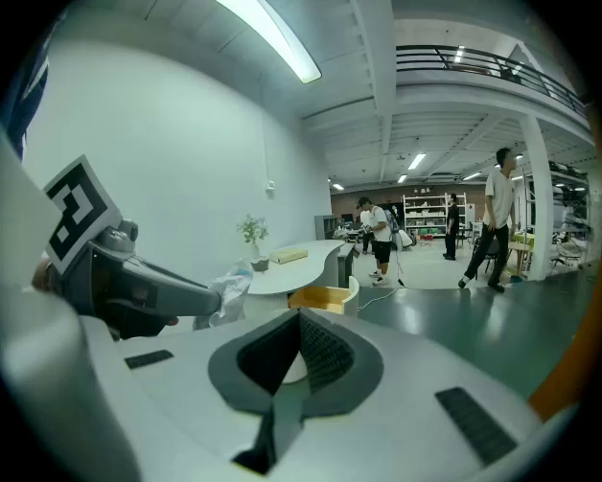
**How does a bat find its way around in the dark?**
Many bats make high-pitched calls and listen for the echoes.

**What's the camera depth reading for the spot at (351, 122)? Give it in metres. Reply in plain English.**
Approximately 1.98 m.

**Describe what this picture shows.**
A fisheye view over a gripper shows a large indoor workspace with a pale curved counter, a leafy plant, shelves and several people in the background.

**How far do you reckon the spot at (177, 272) is from the spot at (348, 270)? Give it in metres. Reply in plain English.**
~2.45 m

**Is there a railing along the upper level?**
Yes, there is.

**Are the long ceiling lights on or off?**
They are on.

**Depth estimate for the spot at (348, 270), please. Give it in metres. Reply in plain English.**
Around 2.51 m.

**Tell me how far into the scene the point located at (326, 299) sits, measured from the camera. Give it in metres. Reply in plain English.**
The camera is 0.78 m from the point located at (326, 299).

